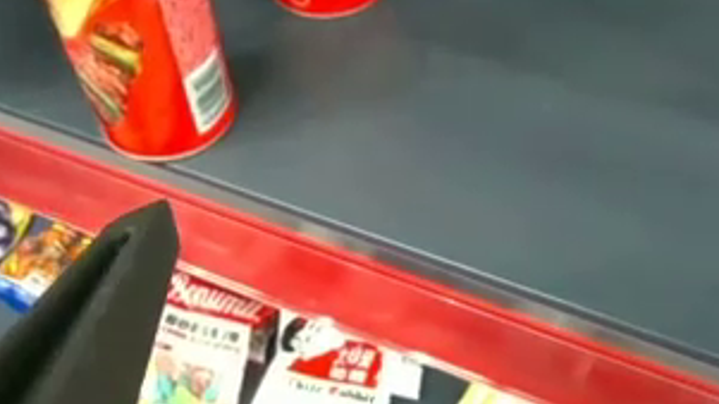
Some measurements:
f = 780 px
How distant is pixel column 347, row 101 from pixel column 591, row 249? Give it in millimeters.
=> I'd say 150 millimeters.
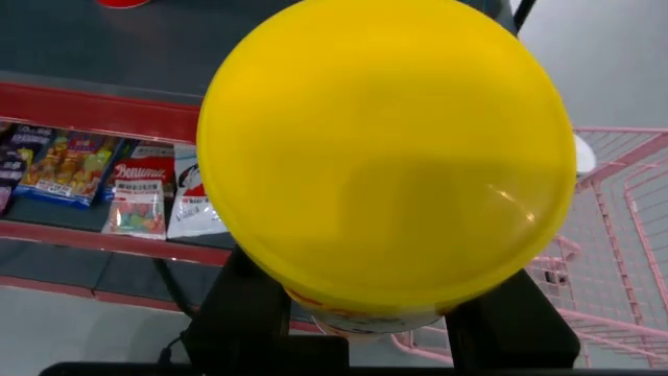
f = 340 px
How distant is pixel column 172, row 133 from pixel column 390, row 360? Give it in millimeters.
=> I'd say 975 millimeters.
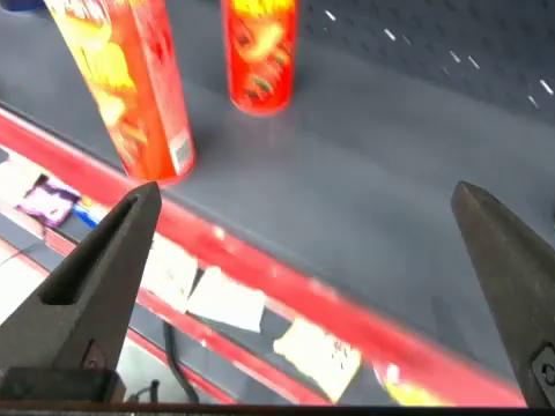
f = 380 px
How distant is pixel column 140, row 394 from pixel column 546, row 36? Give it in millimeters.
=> I'd say 1166 millimeters.
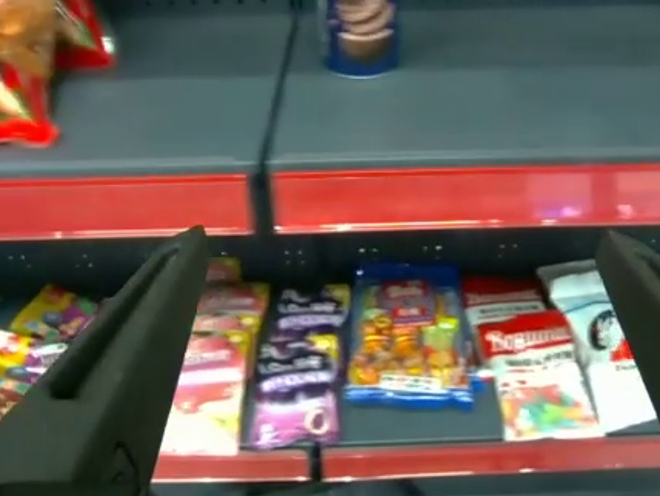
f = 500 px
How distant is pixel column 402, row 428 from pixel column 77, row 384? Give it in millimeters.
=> I'd say 588 millimeters.
